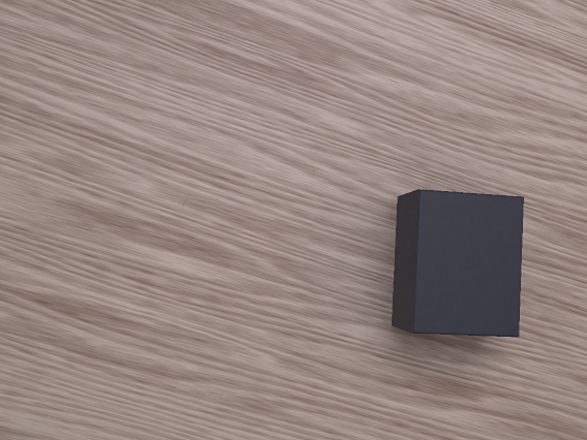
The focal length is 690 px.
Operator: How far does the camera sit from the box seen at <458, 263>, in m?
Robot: 0.291m.
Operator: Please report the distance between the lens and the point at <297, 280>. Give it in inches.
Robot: 12.6in.
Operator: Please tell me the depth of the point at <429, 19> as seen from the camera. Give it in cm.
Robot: 33.4cm.
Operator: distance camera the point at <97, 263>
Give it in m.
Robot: 0.310m.
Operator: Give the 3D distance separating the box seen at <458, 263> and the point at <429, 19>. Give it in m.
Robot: 0.125m.
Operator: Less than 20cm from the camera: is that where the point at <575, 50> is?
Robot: Nope.
